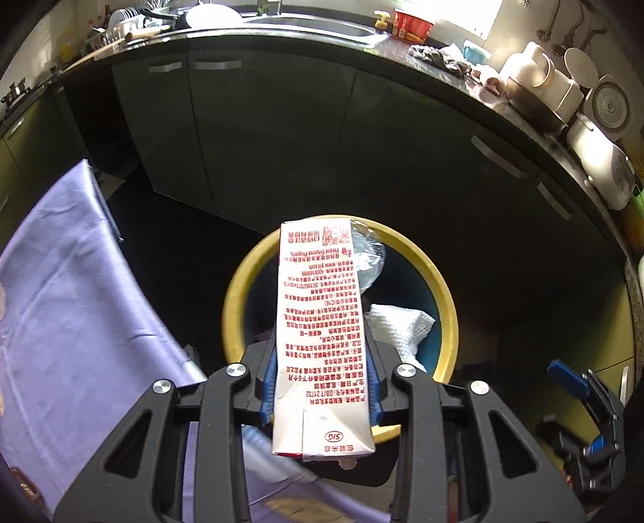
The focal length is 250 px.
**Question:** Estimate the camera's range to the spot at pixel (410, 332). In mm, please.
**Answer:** The spot at pixel (410, 332) sits about 245 mm away.

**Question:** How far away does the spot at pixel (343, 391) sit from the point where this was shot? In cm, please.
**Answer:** The spot at pixel (343, 391) sits about 8.2 cm away.

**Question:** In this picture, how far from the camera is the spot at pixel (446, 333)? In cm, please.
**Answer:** Looks like 23.0 cm.

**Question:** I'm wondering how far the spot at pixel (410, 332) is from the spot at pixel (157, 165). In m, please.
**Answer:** About 1.026 m.

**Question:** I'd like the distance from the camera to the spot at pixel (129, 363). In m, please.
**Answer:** Looks like 0.126 m.

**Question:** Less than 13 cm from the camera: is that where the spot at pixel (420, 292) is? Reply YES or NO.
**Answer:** NO

